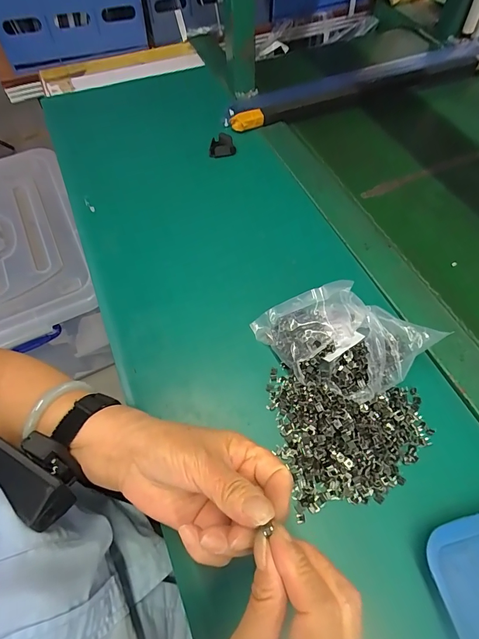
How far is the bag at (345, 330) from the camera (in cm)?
33.8
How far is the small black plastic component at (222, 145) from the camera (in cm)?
53.9
